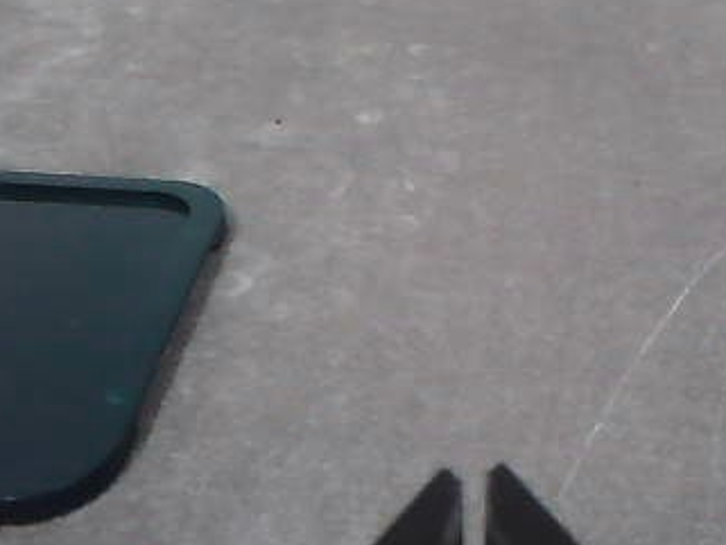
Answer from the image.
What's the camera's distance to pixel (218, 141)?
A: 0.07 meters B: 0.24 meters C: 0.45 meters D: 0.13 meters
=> C
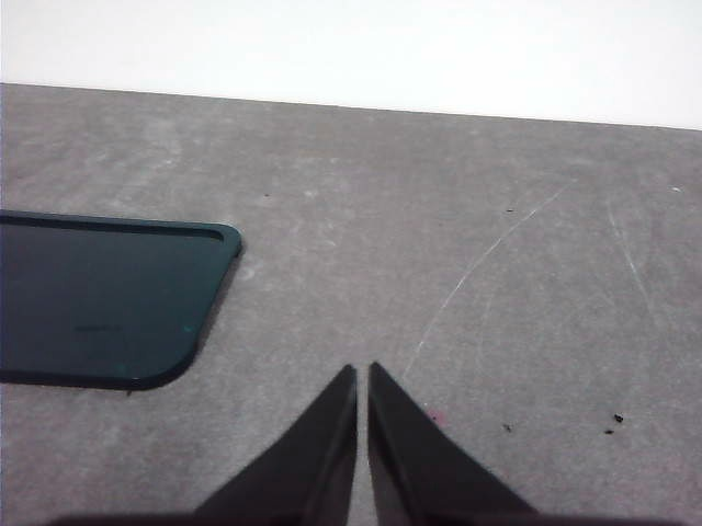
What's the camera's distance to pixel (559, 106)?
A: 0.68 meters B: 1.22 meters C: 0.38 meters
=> A
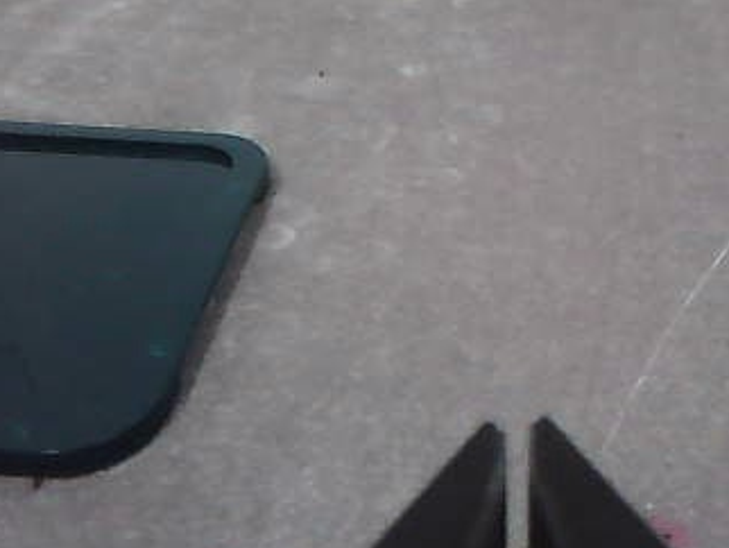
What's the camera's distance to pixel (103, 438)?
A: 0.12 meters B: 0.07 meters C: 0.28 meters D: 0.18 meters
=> C
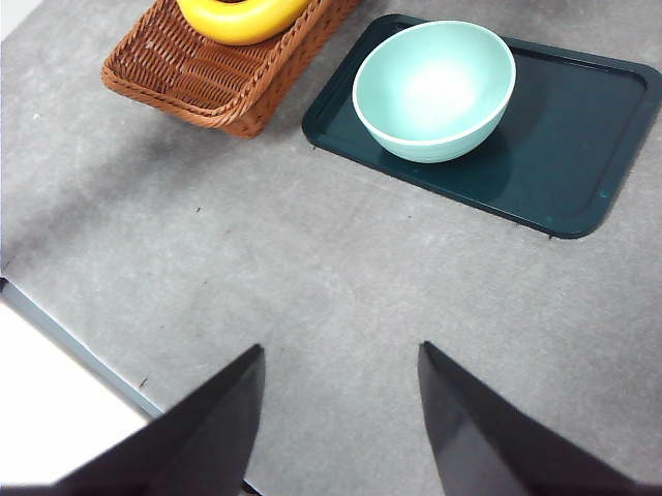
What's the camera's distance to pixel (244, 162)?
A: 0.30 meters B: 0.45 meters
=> B
